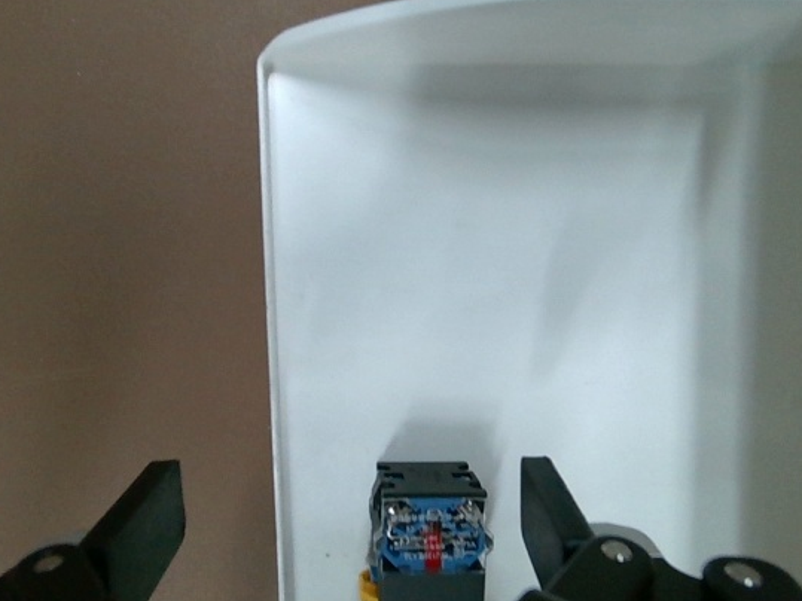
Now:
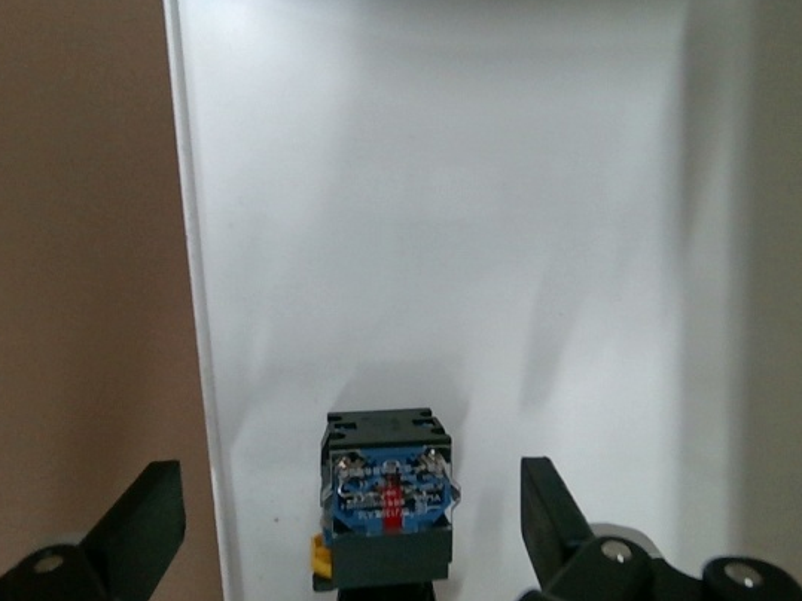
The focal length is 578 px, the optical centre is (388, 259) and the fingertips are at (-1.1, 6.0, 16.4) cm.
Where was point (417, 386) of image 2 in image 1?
[456, 441]
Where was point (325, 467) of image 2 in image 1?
[375, 512]
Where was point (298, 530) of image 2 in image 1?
[347, 565]
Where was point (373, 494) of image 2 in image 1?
[417, 538]
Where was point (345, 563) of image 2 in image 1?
[391, 598]
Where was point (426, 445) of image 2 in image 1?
[464, 497]
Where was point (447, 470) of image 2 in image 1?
[482, 520]
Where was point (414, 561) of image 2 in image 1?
[451, 600]
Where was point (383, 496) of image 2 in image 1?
[426, 540]
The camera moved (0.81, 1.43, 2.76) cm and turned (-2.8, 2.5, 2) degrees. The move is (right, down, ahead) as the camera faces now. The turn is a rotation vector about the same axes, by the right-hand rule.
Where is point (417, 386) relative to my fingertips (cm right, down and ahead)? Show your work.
Match in image 1: (456, 441)
Lens distortion: small
Without the rotation = (456, 441) rotated by (2.8, -2.5, -2) degrees = (435, 408)
Shift in y = 408 - 386 = 22 px
Pixels from centre = 408 - 259 = 149 px
Depth = (focal length × move down - pixels from centre × move ahead) / shift = (578 × 1.43 - 149 × 2.76) / 22 = (826.54 - 411.24) / 22 = 415.3 / 22 = 18.9 cm
Right of the camera = (x - centre x) × depth / focal length = (417 - 388) × 18.9 / 578 = 0.9 cm
Down from the camera = (y - centre y) × depth / focal length = (386 - 259) × 18.9 / 578 = 4.2 cm
From the fingertips = (right, down, depth) - fingertips = (0.9, 4.2, 18.9) - (-1.1, 6.0, 16.4) = (2.0, -1.8, 2.5) cm
Is that point where the fingertips would close? no
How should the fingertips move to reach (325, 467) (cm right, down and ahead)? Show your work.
Match in image 1: (375, 512)
Lens distortion: small
Without the rotation = (375, 512) rotated by (2.8, -2.5, -2) degrees = (358, 480)
Shift in x = 358 - 325 = 33 px
Pixels from centre = 358 - 388 = -30 px
Depth = (focal length × move right - pixels from centre × move ahead) / shift = (578 × 0.81 - (-30) × 2.76) / 33 = (468.18 - (-82.8)) / 33 = 550.98 / 33 = 16.7 cm
Right of the camera = (x - centre x) × depth / focal length = (325 - 388) × 16.7 / 578 = -1.8 cm
Down from the camera = (y - centre y) × depth / focal length = (467 - 259) × 16.7 / 578 = 6.0 cm
From the fingertips = (right, down, depth) - fingertips = (-1.8, 6.0, 16.7) - (-1.1, 6.0, 16.4) = (-0.7, 0.0, 0.3) cm
Is that point where the fingertips would close? yes
